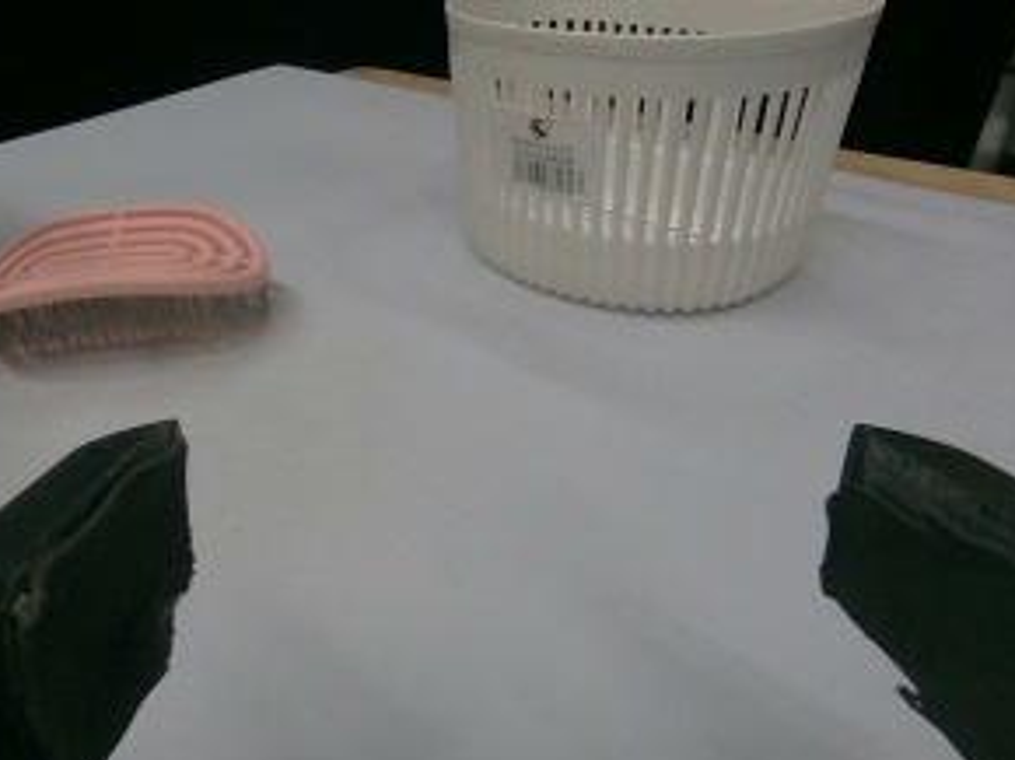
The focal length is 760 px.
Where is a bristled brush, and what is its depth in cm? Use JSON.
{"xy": [127, 274], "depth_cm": 27.4}
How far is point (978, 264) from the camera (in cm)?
31.5
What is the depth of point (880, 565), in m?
0.084
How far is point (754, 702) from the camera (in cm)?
16.5
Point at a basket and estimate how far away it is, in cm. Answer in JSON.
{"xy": [656, 110], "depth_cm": 24.5}
